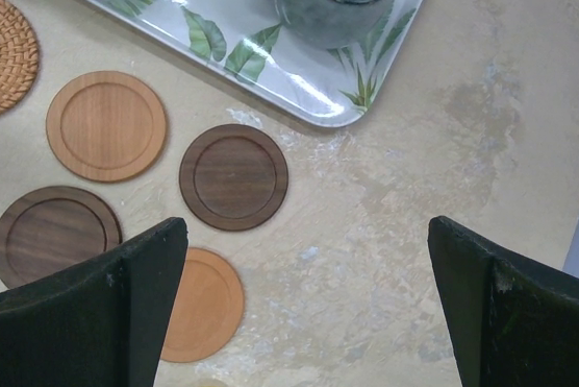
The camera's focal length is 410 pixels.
How far away is the woven coaster near (3, 42) from the hand's fingertips?
a. 54.1 cm b. 31.3 cm

b

Test item: indicate whether the dark wooden coaster near (234, 175) is located left or right of the gripper.
a. right b. left

b

how far is the dark wooden coaster near (234, 175) in front of gripper along the direction its pointing
a. 13.7 cm b. 4.6 cm c. 2.7 cm d. 7.9 cm

a

